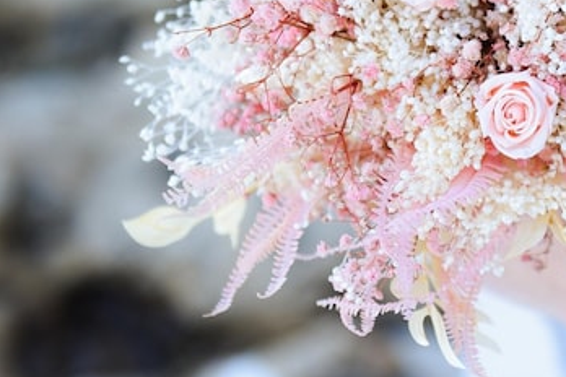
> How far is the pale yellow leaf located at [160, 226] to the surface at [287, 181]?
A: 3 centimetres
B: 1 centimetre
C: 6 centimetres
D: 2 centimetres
C
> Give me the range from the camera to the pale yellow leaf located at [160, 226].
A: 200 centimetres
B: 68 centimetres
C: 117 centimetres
B
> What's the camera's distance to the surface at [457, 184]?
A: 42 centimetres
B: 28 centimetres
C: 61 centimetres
C
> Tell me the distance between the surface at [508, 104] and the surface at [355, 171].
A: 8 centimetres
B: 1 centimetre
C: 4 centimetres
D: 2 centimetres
A
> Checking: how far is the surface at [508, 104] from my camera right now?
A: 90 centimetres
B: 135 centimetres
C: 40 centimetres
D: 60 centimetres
D
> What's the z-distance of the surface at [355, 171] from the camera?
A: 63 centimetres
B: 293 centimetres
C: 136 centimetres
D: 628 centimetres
A
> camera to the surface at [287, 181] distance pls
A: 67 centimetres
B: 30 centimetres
A
